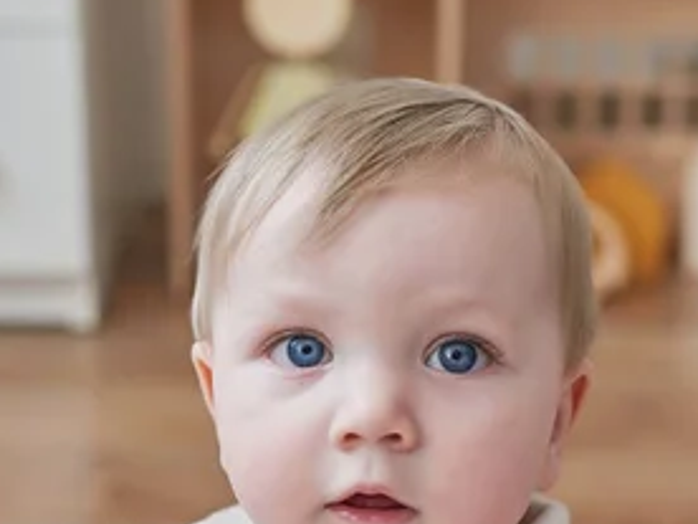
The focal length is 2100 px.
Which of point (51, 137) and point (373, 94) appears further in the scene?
point (51, 137)

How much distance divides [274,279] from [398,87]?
0.10m

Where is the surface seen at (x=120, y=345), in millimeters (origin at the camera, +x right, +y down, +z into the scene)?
(-201, 73, 1836)

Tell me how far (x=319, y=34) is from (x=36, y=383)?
1.41ft

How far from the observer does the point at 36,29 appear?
1.79 meters

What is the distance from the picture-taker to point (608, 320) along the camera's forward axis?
1908 mm

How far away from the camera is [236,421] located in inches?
31.9

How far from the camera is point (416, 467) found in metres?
0.78

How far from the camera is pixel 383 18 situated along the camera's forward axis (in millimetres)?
2117

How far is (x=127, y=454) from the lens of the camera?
5.19 ft

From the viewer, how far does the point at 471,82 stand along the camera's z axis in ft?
7.04

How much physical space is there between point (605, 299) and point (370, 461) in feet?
3.95

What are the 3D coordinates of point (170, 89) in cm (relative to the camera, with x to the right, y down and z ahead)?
(-17, -16, 197)

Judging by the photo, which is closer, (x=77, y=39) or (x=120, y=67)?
(x=77, y=39)

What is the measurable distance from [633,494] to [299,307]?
2.53ft

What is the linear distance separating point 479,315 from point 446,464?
57 millimetres

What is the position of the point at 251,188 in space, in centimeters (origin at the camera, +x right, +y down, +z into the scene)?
(-4, -3, 81)

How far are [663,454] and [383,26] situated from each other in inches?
26.8

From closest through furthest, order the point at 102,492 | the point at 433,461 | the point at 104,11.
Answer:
the point at 433,461 < the point at 102,492 < the point at 104,11

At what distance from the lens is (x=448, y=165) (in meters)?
0.79

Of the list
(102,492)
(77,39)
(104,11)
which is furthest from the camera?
(104,11)

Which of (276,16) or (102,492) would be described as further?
(276,16)

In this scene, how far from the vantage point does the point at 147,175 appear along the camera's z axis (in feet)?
7.44
